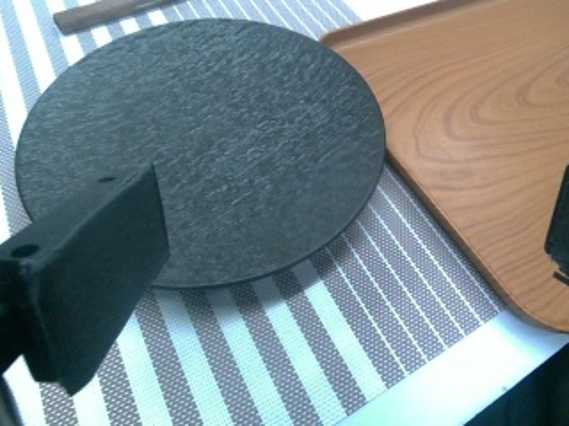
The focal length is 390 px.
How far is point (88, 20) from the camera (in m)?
0.297
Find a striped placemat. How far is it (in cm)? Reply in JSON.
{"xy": [272, 350], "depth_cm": 18.6}
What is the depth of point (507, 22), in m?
0.348
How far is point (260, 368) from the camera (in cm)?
18.1
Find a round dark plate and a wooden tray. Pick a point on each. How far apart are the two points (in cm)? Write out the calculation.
Round dark plate: pixel (221, 100), depth ≈ 25.3 cm
Wooden tray: pixel (527, 86), depth ≈ 30.3 cm
Offset in the image plane ≈ 22.8 cm
Depth offset = 30.3 − 25.3 = 5.0 cm
Straight-line distance = √(offset in the image plane² + depth offset²) = √(22.8² + 5.0²) = 23.3 cm
